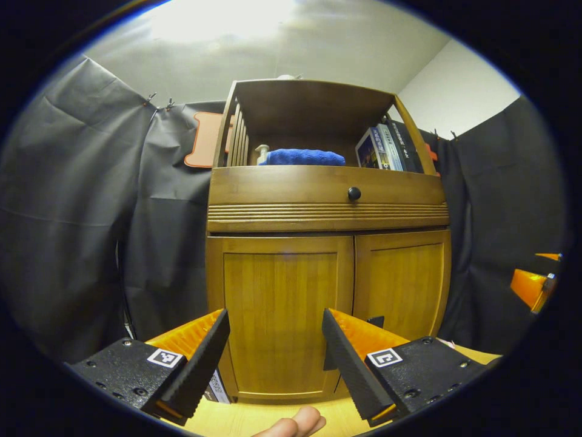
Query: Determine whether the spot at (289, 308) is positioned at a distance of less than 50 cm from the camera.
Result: Yes
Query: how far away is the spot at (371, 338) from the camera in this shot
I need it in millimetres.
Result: Roughly 90 mm.
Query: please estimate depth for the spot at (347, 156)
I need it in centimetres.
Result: It's 73.1 cm away.
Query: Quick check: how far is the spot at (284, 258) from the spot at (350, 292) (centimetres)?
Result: Roughly 14.5 cm.
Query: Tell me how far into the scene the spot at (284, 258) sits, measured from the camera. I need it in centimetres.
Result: Roughly 32.4 cm.
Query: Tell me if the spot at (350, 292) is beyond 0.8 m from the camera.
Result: No
